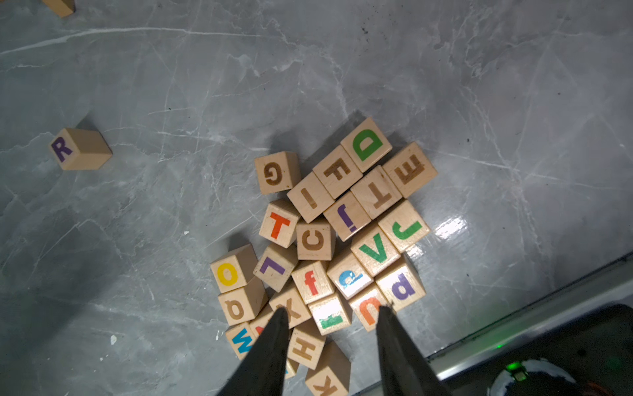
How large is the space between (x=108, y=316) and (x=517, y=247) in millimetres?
460

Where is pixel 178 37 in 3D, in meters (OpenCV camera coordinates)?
(-0.145, -0.142, 0.217)

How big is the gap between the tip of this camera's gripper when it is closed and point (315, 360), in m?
0.139

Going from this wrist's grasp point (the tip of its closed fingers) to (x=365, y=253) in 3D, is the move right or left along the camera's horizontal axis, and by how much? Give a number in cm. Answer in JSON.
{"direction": "right", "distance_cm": 3.1}

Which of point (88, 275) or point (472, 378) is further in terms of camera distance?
point (88, 275)

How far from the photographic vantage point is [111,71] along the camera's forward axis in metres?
0.235

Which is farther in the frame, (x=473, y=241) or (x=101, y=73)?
(x=101, y=73)

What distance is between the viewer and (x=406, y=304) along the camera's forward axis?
0.590 feet

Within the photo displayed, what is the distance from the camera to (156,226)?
25.0 centimetres

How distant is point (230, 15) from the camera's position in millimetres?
206

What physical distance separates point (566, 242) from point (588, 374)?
0.093 metres

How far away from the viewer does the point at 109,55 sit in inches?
9.16

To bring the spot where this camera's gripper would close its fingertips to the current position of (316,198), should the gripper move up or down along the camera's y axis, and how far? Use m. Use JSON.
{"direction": "up", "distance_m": 0.047}

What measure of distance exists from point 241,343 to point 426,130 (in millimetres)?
250

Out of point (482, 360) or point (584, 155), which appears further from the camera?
point (482, 360)

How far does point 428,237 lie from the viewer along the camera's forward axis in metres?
0.199

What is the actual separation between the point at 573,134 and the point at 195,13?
34.0 cm

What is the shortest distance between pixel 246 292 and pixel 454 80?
249 mm

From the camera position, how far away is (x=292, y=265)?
19.4 cm

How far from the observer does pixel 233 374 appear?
0.213ft

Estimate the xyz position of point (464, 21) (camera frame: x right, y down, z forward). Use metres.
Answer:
(0.109, -0.126, 0.175)

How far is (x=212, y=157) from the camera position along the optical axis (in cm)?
22.7

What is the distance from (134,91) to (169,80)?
0.148ft

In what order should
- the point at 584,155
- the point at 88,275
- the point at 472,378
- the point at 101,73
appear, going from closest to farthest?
1. the point at 584,155
2. the point at 472,378
3. the point at 101,73
4. the point at 88,275

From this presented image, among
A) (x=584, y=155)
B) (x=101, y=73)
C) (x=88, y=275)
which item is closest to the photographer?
(x=584, y=155)

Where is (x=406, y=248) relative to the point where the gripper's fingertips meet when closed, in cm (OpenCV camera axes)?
(6.2, -1.0, 7.9)

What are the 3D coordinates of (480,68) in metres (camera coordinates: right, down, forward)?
(0.123, -0.093, 0.177)
